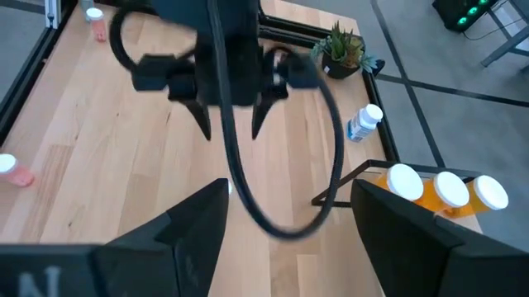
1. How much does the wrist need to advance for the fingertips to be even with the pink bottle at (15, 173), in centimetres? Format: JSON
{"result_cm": 22.5}
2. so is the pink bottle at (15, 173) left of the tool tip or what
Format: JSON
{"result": true}
